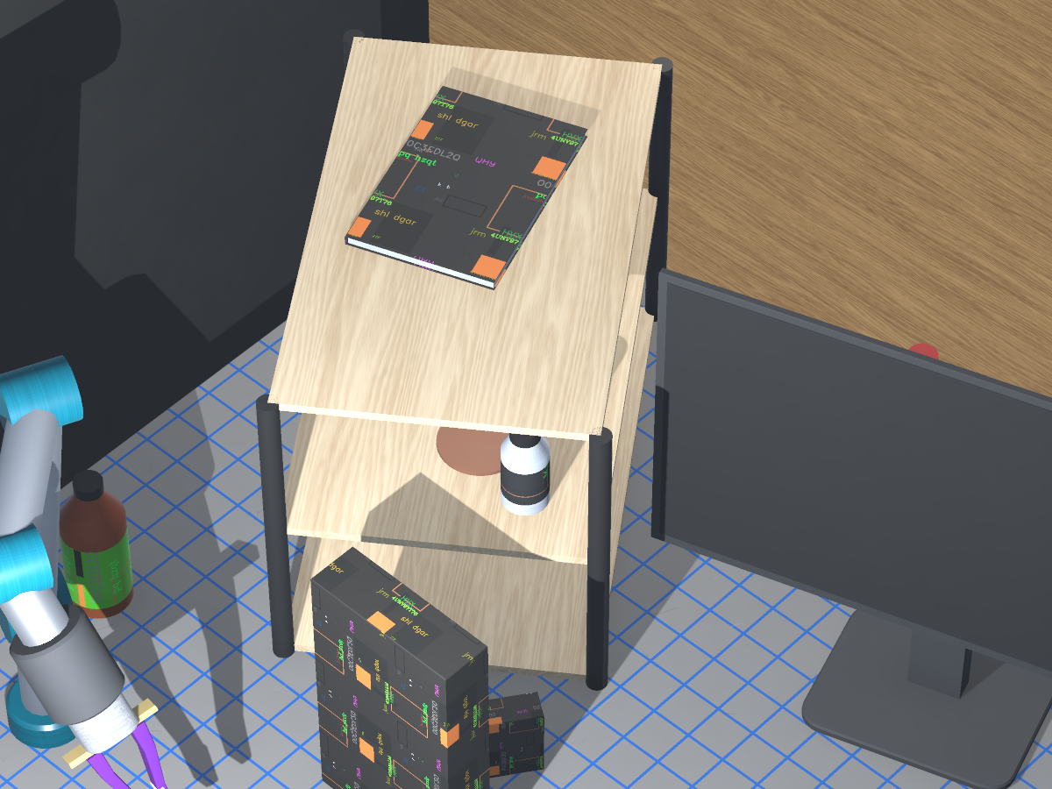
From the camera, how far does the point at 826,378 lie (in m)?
4.045

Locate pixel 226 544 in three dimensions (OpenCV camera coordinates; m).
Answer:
(-0.303, 0.152, 4.448)

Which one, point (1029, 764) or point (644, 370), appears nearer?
point (1029, 764)

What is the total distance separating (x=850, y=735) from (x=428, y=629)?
0.509m

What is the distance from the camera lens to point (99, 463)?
14.839 feet

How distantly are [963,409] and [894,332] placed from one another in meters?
1.561

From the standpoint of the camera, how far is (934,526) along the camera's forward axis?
13.518 ft

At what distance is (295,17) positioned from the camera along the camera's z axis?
4575 mm

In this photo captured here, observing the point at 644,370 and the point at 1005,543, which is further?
the point at 644,370

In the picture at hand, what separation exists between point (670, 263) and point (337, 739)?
158.8 centimetres

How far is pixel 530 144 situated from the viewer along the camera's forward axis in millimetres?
4307

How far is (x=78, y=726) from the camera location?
377.8cm

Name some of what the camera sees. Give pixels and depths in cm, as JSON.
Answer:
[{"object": "book", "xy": [466, 188], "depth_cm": 426.5}, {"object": "monitor", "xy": [869, 518], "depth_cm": 415.5}]

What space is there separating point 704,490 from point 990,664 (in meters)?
0.347

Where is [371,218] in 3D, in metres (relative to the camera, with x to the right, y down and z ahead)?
(-0.149, -0.169, 4.237)

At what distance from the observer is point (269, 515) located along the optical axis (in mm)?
4192

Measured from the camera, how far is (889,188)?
5724 millimetres

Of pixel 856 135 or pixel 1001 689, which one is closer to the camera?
pixel 1001 689
